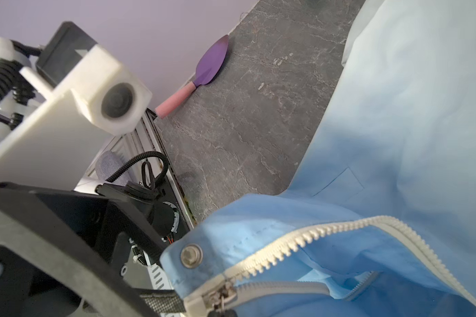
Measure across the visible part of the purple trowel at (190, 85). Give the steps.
True size ≈ 19.4 cm
Opposite edges: (163, 117), (227, 44)
Apparent size = √((227 − 163)² + (117 − 44)²) = 97 px
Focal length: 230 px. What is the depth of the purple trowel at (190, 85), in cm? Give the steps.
Depth = focal length × true size ÷ apparent size = 230 × 19.4 ÷ 97 = 46.0 cm
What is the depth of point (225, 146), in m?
0.43
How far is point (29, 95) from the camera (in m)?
0.12
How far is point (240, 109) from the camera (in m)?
0.43
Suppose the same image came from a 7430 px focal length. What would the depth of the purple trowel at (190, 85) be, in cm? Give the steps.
Depth = focal length × true size ÷ apparent size = 7430 × 19.4 ÷ 97 = 1486.0 cm
